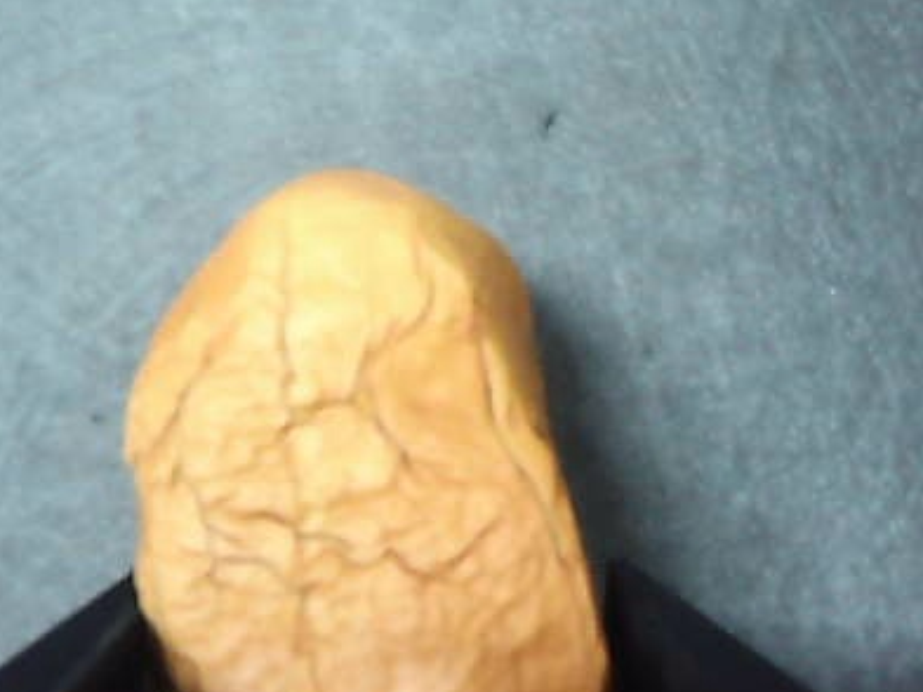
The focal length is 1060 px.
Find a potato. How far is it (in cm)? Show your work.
Location: (361, 566)
Edges: (139, 601), (575, 512)
Size in the image = sqrt((575 - 139)**2 + (601 - 512)**2) = 445 px
Actual size ~ 4.4 cm
Distance from the camera = focal length * actual size / size in the image = 1060 * 4.4 / 445 = 10.5 cm
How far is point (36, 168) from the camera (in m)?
0.172
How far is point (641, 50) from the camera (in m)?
0.168
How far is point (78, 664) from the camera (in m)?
0.097
